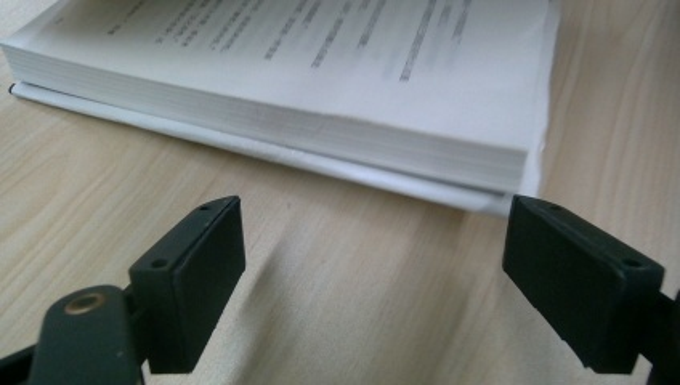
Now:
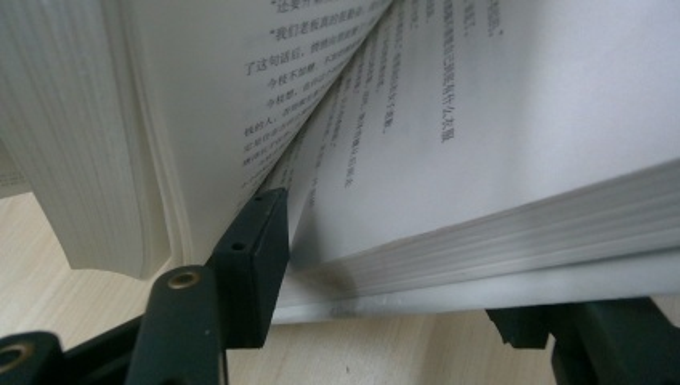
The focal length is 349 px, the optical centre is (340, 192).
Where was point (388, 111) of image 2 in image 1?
moved
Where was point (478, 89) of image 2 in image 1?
moved
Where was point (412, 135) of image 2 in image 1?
moved
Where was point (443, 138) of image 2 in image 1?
moved
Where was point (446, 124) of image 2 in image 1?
moved
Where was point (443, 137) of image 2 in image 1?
moved
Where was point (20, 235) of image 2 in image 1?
out of view
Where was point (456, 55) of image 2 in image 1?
moved
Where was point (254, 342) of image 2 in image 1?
on the gripper
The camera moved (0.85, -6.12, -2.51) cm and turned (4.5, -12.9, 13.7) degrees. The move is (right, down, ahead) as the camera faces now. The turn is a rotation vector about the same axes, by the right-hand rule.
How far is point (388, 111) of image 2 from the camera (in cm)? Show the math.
In image 1: it moved, so can't triangulate
Depth ≈ 8.9 cm
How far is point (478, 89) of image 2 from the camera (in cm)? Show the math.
In image 1: it moved, so can't triangulate
Depth ≈ 6.6 cm
